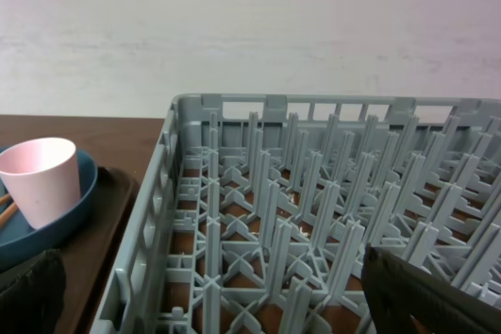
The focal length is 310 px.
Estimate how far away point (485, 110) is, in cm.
41.2
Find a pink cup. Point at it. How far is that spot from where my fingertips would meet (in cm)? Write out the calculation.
Where the fingertips would meet: at (205, 275), depth ~ 9.5 cm
Pink cup: at (34, 177), depth ~ 28.3 cm
Forward = object depth - fingertip depth = 28.3 - 9.5 = 18.8 cm
Right of the fingertips ~ -16.0 cm
Down from the fingertips ~ -2.1 cm
Straight-line distance = sqrt(forward**2 + right**2 + down**2) = sqrt(18.8**2 + (-16.0)**2 + (-2.1)**2) = 24.8 cm
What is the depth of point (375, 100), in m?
0.419
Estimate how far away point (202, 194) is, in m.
0.380
